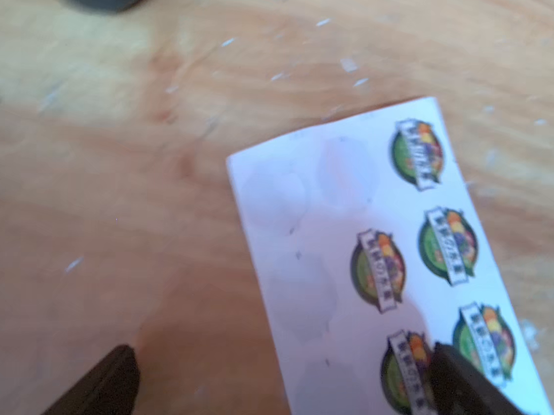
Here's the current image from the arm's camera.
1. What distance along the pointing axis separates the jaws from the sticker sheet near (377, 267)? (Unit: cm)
1.9 centimeters
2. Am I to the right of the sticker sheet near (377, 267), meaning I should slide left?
no
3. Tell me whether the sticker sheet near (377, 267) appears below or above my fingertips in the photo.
above
